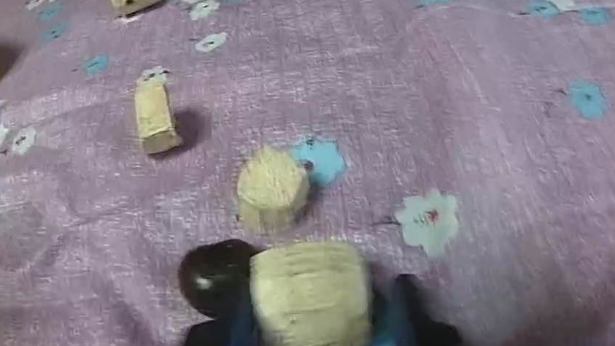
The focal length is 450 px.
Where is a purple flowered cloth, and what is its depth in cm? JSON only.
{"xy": [509, 78], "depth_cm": 16.9}
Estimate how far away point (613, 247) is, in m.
0.120
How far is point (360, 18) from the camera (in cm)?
22.3
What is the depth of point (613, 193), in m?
0.135
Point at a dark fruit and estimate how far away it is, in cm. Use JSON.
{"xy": [214, 273], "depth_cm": 12.1}
